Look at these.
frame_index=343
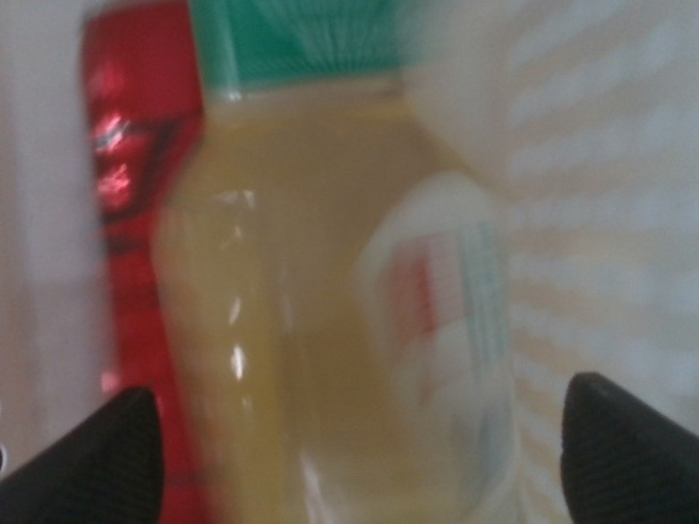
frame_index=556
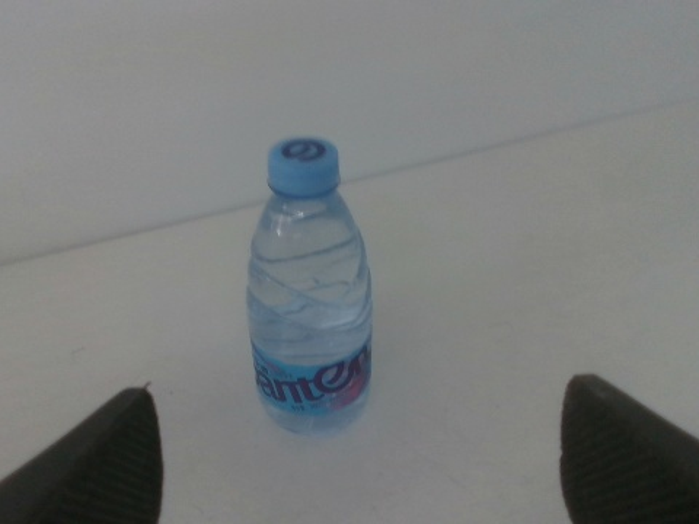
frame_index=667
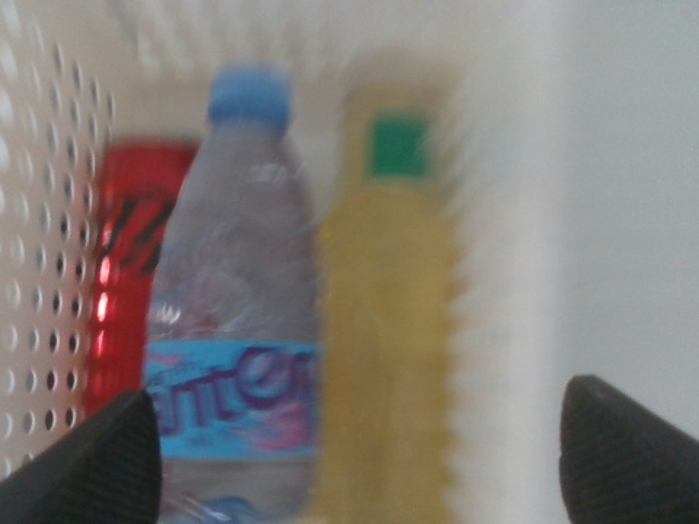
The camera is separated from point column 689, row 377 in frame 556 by forty-one centimetres.
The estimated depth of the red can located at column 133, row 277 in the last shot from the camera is twenty-nine centimetres.
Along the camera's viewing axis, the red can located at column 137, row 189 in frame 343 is twenty centimetres out.
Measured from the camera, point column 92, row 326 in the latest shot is twenty-eight centimetres away.
